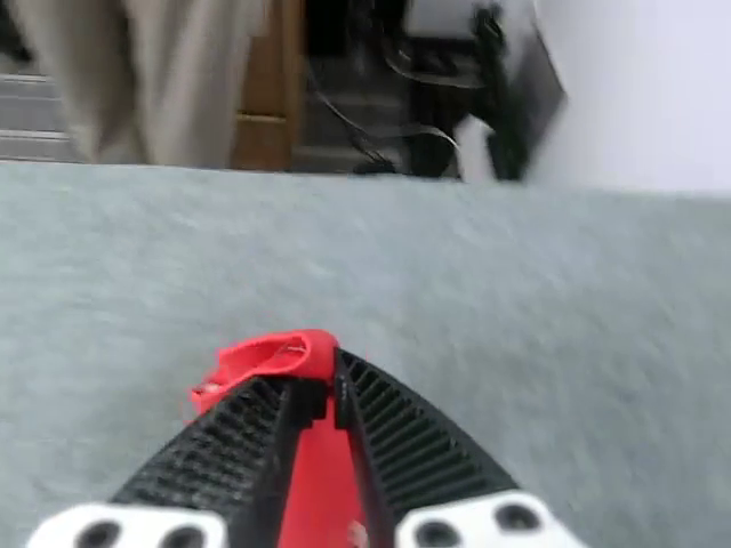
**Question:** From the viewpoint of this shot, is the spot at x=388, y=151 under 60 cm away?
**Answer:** No

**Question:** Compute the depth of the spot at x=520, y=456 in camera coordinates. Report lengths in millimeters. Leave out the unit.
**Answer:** 352

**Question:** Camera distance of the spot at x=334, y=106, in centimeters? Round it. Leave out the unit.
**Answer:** 136

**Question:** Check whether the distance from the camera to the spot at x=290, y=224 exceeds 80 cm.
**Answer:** No

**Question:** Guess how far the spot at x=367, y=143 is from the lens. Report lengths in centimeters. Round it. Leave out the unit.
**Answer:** 130

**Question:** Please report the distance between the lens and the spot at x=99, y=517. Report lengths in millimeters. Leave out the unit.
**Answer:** 74

